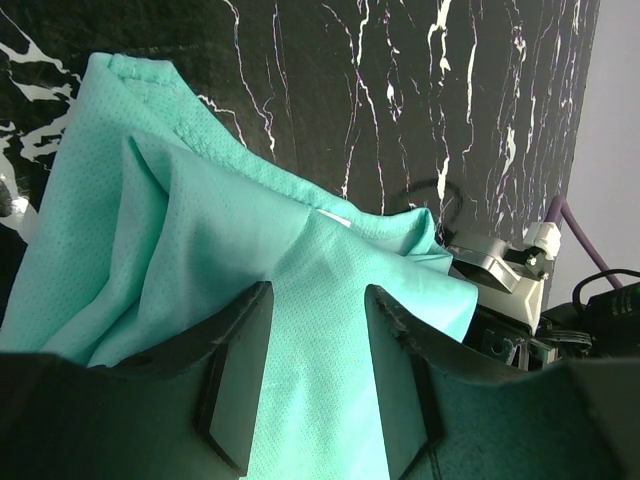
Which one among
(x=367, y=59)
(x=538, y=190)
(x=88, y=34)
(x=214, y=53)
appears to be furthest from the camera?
(x=538, y=190)

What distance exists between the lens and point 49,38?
0.295ft

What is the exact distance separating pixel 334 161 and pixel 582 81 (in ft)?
1.526

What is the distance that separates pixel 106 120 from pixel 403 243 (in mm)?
158

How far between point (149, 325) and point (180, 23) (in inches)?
3.41

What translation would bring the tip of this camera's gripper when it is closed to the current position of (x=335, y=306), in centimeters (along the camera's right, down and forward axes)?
(0.8, 0.7, 1.5)

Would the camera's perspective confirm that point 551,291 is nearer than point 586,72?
No

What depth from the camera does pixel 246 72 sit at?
0.130 meters

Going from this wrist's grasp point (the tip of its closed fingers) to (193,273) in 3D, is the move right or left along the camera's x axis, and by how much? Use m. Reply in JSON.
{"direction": "left", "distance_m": 0.037}

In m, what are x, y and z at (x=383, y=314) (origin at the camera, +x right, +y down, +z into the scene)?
(0.018, 0.021, 0.115)

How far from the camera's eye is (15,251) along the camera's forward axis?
0.310 feet

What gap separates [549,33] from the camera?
34.5 cm

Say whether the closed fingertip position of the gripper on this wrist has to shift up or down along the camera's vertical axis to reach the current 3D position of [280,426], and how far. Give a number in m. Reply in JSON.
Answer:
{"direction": "down", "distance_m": 0.056}

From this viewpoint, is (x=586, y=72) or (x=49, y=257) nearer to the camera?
(x=49, y=257)

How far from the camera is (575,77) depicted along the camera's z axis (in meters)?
0.445

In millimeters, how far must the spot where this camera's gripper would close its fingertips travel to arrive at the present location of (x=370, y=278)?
32

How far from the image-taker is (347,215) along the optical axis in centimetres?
18.0

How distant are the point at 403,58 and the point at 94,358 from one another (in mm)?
184

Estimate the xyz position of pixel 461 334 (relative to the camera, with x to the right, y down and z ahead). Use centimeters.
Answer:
(8.8, 5.7, 24.4)

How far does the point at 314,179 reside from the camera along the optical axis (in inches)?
6.52

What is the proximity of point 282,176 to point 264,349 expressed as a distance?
0.212 ft

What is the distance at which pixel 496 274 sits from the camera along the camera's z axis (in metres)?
0.244

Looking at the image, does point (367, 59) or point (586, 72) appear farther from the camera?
point (586, 72)

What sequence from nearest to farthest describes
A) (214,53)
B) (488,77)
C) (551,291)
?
(214,53), (488,77), (551,291)

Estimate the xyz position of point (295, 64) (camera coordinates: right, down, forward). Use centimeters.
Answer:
(-1.0, -6.7, 14.4)

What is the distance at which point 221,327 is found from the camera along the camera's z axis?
9.7 cm

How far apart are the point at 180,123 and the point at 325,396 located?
0.125 m
